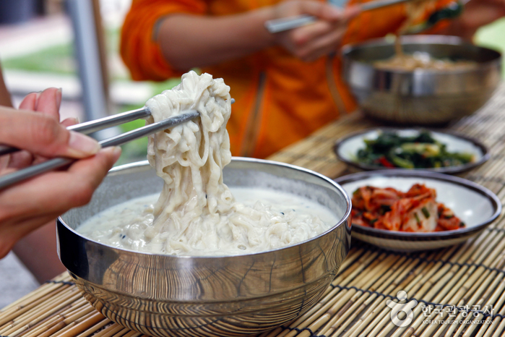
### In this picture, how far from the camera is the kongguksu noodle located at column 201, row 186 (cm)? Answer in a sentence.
The kongguksu noodle located at column 201, row 186 appears at a camera distance of 47.9 cm.

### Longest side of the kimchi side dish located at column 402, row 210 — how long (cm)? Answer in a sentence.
The estimate for the length of the kimchi side dish located at column 402, row 210 is 8.1 cm.

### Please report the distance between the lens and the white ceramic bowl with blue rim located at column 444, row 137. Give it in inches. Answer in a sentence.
In this image, the depth of the white ceramic bowl with blue rim located at column 444, row 137 is roughly 28.7 in.

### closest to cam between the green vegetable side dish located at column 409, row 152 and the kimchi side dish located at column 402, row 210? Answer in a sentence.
Between the green vegetable side dish located at column 409, row 152 and the kimchi side dish located at column 402, row 210, the one that comes first in depth is the kimchi side dish.

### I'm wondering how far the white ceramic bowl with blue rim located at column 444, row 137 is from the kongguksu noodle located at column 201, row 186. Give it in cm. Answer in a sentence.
The vector from the kongguksu noodle located at column 201, row 186 to the white ceramic bowl with blue rim located at column 444, row 137 has a length of 33.3 cm.

